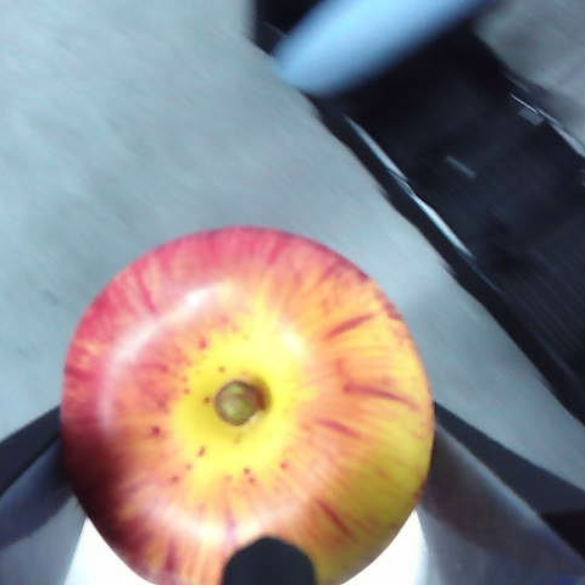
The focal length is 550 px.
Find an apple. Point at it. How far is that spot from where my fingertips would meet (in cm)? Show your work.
Where the fingertips would meet: at (261, 396), depth ~ 13.4 cm
Apple: at (248, 402), depth ~ 9.0 cm
Forward = object depth - fingertip depth = 9.0 - 13.4 = -4.4 cm
Right of the fingertips ~ -0.2 cm
Down from the fingertips ~ -0.7 cm
Straight-line distance = sqrt(forward**2 + right**2 + down**2) = sqrt((-4.4)**2 + (-0.2)**2 + (-0.7)**2) = 4.5 cm
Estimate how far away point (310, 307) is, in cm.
9.4
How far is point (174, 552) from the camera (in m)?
0.09
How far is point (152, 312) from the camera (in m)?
0.09
